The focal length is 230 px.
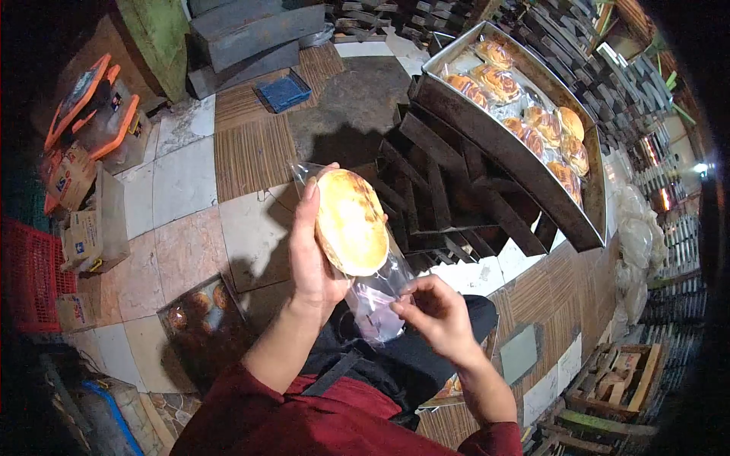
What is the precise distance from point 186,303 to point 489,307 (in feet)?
3.469

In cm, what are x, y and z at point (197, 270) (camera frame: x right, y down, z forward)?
(-67.5, 17.5, 78.6)

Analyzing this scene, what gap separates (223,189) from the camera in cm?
87.8

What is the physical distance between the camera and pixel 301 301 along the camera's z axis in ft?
0.689

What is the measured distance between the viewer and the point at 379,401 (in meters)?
0.362

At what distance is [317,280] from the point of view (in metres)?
0.203

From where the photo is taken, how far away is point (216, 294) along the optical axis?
0.756 metres

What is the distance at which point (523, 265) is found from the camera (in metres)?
1.040

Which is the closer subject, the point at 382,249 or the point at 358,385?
the point at 382,249

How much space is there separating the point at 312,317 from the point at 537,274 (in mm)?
1334

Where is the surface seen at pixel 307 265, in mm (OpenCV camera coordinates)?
(-45, 32, 195)

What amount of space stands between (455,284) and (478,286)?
0.121m

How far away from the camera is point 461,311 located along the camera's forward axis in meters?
0.238

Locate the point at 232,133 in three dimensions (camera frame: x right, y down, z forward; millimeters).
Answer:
(-621, -461, 942)

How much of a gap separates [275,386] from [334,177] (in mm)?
280

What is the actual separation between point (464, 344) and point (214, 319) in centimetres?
87.8

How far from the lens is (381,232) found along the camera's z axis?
0.244m

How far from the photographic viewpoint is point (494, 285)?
976mm

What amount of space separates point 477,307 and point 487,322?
4.9cm
